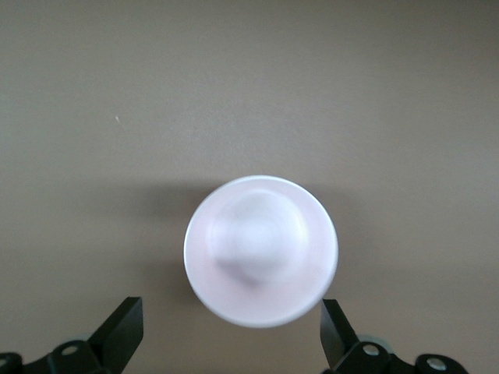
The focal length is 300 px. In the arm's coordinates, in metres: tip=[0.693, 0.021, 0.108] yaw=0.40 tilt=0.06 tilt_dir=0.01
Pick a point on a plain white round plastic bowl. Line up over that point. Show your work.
Plain white round plastic bowl: pixel (260, 245)
Going straight down, the gripper lands at: (234, 246)
Error right in the image ≈ 0.025 m
Error up in the image ≈ -0.001 m
Image right, in the arm's axes = (cos(yaw), sin(yaw)) = (cos(0.40), sin(0.40)) = (0.921, 0.389)
Image up, in the arm's axes = (-sin(yaw), cos(yaw)) = (-0.389, 0.921)
Move = error right × image right + error up × image up = 0.025 × (0.921, 0.389) + (-0.001) × (-0.389, 0.921) = (0.023, 0.009) m
New position = tip + move = (0.693, 0.021) + (0.023, 0.009) = (0.716, 0.030) m
Distance to move = √(0.023² + 0.009²) = 0.025 m
Already lined up (within 0.02 m)? 0.025 ≥ 0.02, so no
